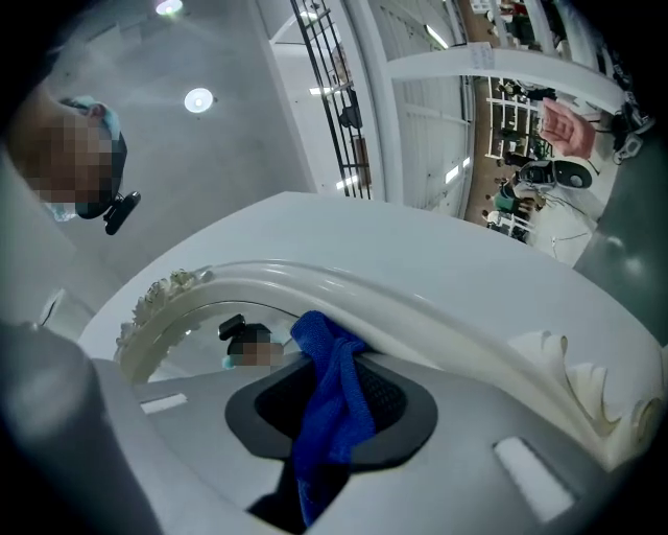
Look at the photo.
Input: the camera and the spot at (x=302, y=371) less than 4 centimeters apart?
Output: nope
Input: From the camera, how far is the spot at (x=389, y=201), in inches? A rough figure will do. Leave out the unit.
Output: 92
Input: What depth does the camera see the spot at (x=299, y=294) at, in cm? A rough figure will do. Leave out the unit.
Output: 13
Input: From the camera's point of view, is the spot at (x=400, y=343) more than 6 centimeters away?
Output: yep
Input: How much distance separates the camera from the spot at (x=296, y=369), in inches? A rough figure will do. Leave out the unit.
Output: 3
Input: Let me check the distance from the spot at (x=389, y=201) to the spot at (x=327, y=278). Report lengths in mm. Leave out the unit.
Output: 2620
